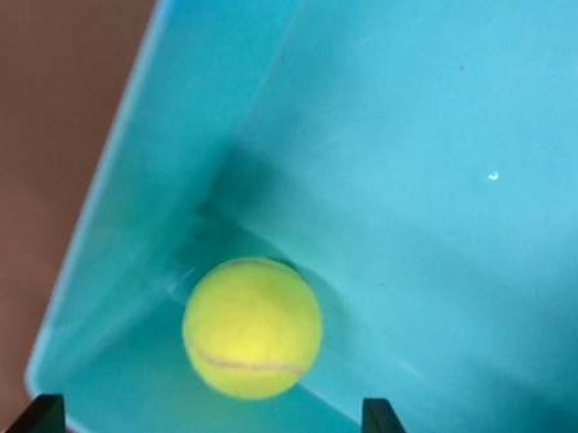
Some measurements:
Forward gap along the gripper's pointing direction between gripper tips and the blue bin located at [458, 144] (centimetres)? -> 10.5
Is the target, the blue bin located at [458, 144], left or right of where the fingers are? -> right
